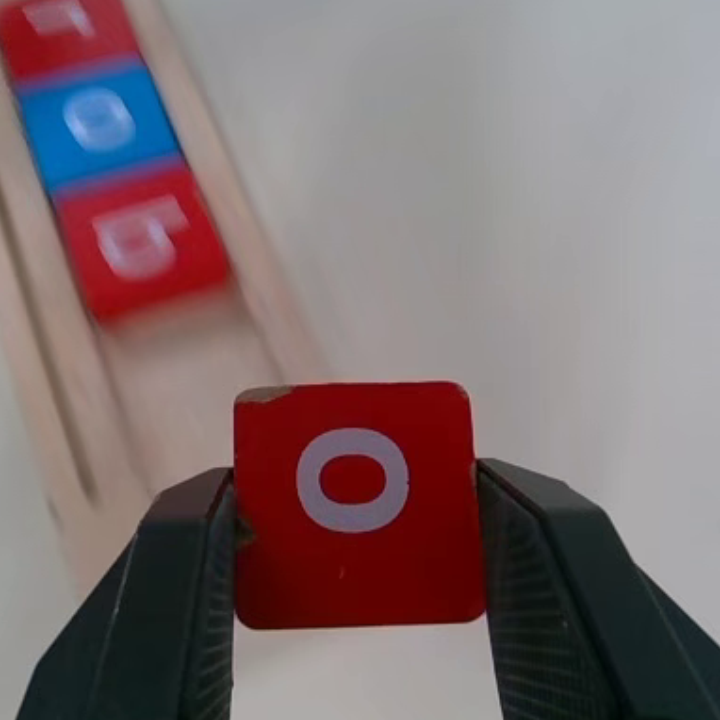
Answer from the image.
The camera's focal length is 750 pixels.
What's the z-distance of the blue block at <98, 125> from the camera?
=> about 16.7 centimetres
Find the true width of the blue block at <98, 125>.
=> about 3.1 centimetres
